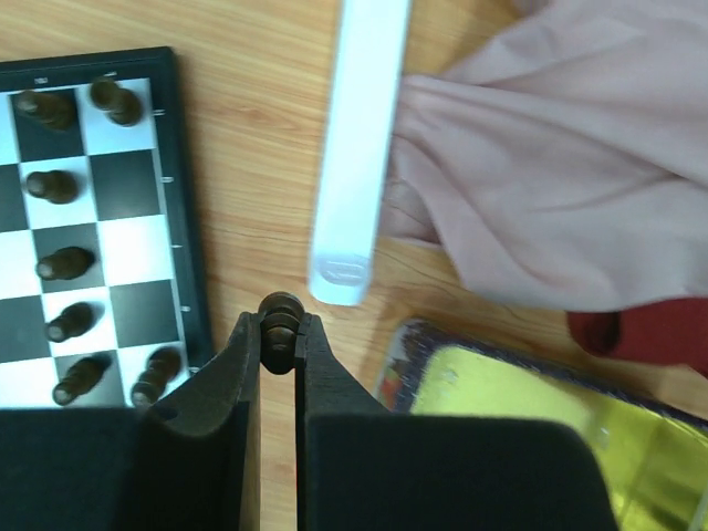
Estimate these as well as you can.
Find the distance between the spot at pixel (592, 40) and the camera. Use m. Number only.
0.210
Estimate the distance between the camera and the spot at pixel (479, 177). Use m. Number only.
0.234
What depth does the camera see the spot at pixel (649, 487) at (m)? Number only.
0.292
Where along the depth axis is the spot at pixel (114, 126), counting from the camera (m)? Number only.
0.212
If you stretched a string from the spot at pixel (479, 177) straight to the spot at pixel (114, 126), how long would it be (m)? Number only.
0.175
